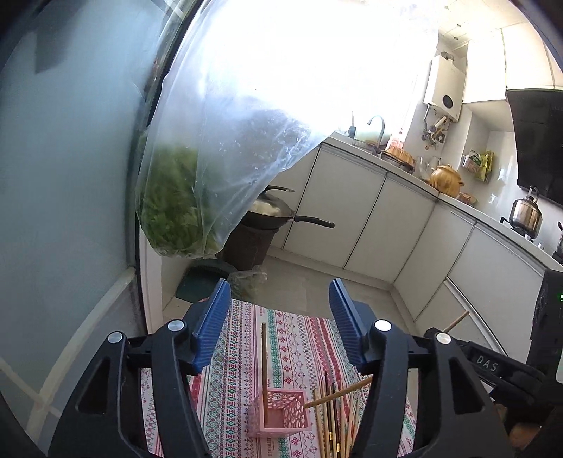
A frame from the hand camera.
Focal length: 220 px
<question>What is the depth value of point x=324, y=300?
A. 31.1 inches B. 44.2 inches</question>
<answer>B</answer>
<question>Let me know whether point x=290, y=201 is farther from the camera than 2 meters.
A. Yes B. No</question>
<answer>B</answer>
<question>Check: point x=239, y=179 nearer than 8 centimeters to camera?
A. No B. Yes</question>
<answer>A</answer>
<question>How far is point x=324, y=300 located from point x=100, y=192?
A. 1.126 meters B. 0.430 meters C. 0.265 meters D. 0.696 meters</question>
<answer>A</answer>
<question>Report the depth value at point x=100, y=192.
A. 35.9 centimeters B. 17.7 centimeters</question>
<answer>B</answer>
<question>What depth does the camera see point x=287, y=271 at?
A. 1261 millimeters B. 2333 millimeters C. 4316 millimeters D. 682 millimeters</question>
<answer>A</answer>
